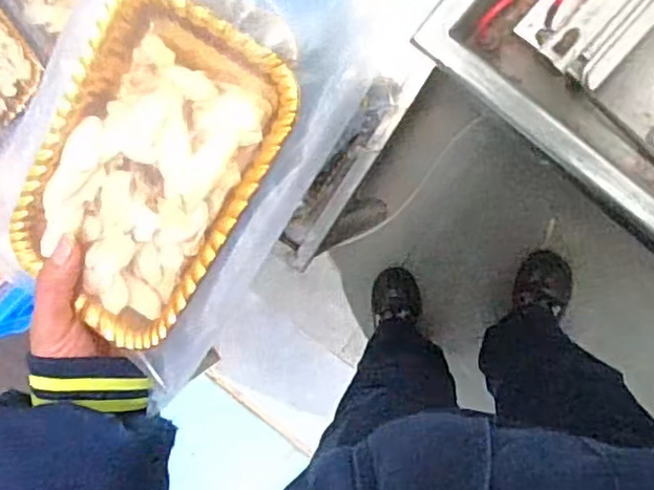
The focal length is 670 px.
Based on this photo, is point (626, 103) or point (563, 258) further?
point (563, 258)

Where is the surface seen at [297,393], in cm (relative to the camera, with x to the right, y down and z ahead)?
(-6.6, 30.8, 140.8)

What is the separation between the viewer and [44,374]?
1.235ft

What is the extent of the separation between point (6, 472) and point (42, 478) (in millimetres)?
19

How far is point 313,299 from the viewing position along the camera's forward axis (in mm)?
1310

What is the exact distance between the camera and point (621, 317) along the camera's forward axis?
1200 mm

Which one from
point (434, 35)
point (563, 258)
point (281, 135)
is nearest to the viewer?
point (281, 135)

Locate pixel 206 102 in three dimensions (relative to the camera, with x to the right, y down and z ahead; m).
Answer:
(-0.065, -0.076, 0.348)

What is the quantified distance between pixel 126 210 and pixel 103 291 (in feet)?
0.172

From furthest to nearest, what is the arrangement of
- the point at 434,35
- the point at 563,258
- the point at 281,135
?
the point at 563,258
the point at 434,35
the point at 281,135

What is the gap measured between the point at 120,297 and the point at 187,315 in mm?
47

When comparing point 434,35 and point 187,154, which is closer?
point 187,154

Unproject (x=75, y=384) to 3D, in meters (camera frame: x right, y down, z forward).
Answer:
(-0.147, 0.081, 0.383)

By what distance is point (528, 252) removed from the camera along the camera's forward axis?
1222mm

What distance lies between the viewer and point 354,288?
4.299 ft

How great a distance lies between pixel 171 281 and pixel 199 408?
1125mm

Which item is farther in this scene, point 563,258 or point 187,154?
point 563,258

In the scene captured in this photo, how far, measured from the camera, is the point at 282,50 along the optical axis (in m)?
0.357

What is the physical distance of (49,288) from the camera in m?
0.368

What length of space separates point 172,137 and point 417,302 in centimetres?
100.2

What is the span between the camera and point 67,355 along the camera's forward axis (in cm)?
37.9

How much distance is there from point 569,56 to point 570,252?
0.853 metres

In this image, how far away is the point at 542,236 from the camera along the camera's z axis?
3.980ft
